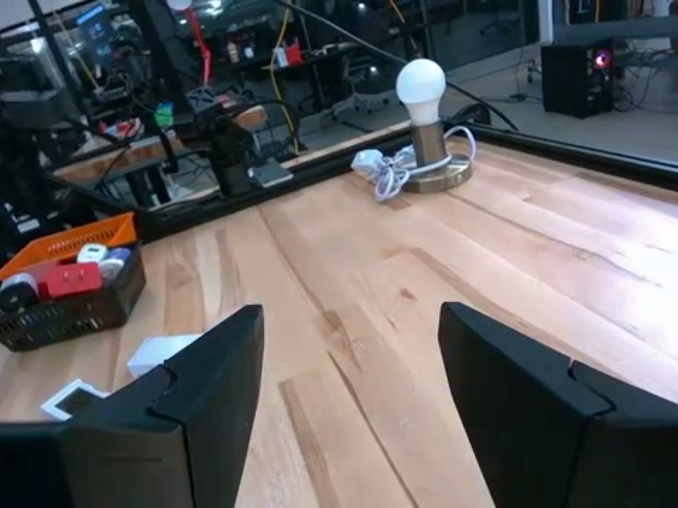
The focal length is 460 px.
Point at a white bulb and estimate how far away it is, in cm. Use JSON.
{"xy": [423, 78], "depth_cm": 57.2}
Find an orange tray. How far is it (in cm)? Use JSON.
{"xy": [112, 232], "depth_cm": 62.6}
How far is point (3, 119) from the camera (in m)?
0.497
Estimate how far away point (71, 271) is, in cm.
44.9
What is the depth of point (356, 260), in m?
0.472
